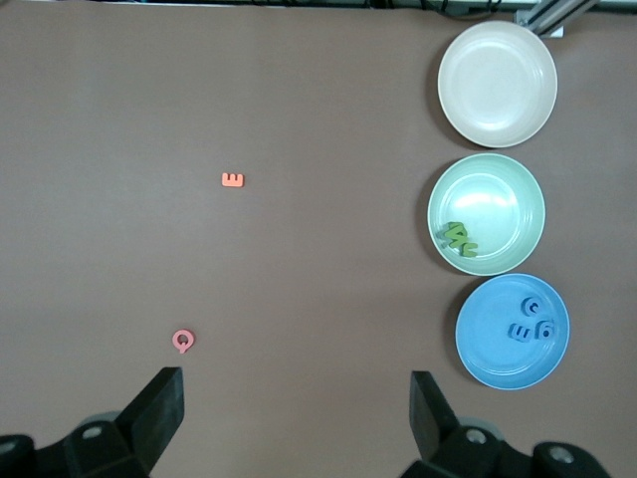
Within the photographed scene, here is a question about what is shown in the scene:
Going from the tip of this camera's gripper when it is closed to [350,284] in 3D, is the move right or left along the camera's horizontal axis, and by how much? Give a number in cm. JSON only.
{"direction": "right", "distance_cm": 5.9}

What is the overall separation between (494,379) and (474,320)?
4.23 inches

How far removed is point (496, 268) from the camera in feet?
2.077

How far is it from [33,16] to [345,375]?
0.744 metres

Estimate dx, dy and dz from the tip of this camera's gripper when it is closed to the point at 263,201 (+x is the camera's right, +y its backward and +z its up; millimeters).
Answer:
(-84, -457, 129)

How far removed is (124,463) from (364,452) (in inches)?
26.04

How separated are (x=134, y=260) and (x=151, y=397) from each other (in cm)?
54.8

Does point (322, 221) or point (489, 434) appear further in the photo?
point (322, 221)

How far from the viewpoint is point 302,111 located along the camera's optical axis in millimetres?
617

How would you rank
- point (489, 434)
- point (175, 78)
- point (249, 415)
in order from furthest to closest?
point (249, 415), point (175, 78), point (489, 434)

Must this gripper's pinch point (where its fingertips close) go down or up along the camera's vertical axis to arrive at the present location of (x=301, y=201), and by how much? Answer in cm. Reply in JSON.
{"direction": "up", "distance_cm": 13.0}

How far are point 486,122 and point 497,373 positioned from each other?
0.423m

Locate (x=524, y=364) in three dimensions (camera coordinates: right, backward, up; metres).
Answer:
(0.348, -0.659, -0.209)

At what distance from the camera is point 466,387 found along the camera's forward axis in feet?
2.171

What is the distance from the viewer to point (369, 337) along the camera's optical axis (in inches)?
25.44

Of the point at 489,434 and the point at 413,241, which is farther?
the point at 413,241

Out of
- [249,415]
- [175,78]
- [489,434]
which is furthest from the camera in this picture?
[249,415]

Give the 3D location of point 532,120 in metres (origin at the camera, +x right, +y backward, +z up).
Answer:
(0.346, -0.627, 0.200)

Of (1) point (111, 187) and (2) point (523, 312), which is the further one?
(2) point (523, 312)

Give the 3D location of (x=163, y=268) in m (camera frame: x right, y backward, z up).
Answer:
(-0.254, -0.618, -0.040)

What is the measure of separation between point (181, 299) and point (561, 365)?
66.1cm

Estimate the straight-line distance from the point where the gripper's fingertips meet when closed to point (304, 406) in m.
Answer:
0.527

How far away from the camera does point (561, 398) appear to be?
0.674 metres

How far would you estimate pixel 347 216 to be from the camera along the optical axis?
2.073ft

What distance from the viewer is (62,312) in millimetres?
611

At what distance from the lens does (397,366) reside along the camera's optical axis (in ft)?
2.140

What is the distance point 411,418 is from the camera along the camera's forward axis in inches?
5.79
